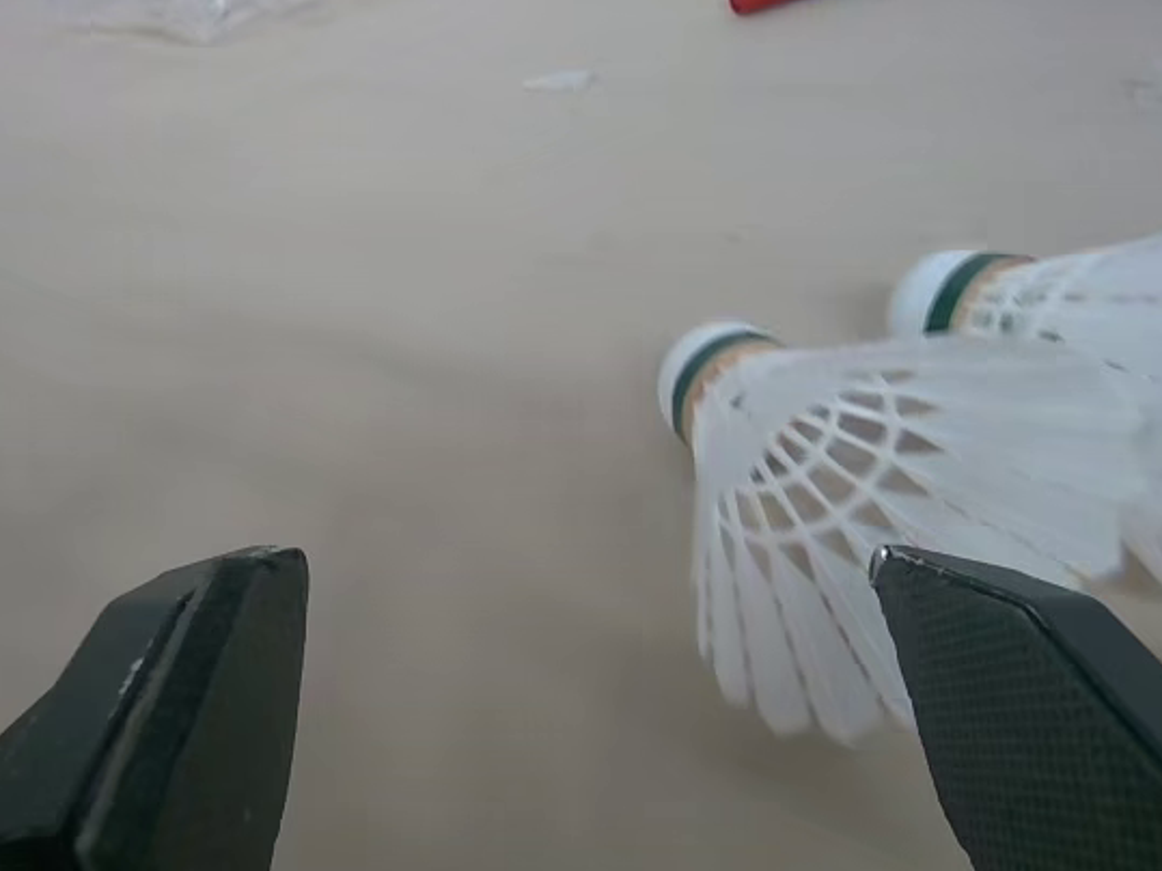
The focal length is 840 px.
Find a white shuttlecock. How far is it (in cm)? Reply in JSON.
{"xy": [790, 490], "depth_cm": 14.6}
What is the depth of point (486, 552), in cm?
15.7
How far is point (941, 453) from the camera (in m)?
0.148
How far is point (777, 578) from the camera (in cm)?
12.9
